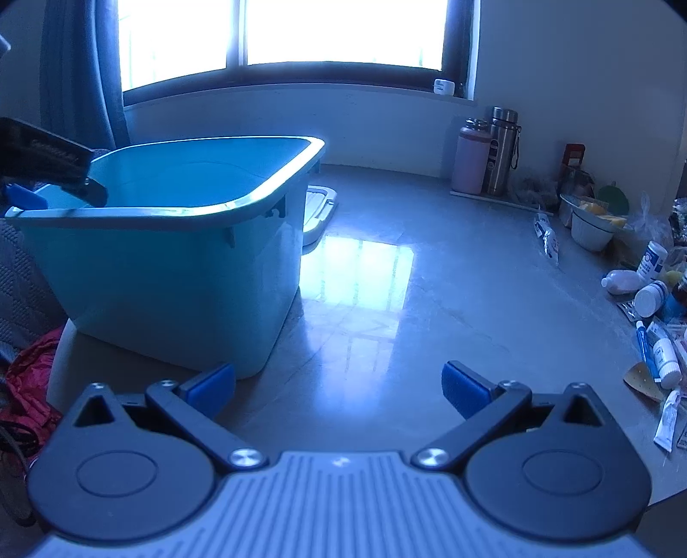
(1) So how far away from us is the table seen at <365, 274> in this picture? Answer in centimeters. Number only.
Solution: 43.3
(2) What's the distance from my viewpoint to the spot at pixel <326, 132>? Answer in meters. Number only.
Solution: 0.840
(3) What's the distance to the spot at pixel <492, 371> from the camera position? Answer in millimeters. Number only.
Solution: 301
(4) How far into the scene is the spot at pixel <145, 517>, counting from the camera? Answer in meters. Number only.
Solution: 0.033
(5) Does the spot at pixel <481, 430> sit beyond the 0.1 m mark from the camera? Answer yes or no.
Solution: no
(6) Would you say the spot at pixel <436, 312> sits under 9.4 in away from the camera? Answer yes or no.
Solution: no
